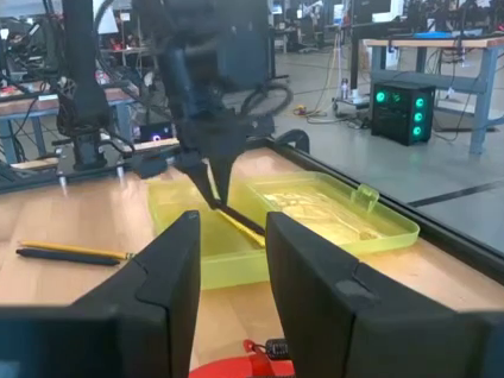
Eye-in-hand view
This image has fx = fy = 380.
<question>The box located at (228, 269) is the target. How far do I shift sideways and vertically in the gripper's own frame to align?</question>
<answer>0.019 m to the right and 0.163 m down</answer>
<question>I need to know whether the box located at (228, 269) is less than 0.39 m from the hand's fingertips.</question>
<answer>Yep</answer>
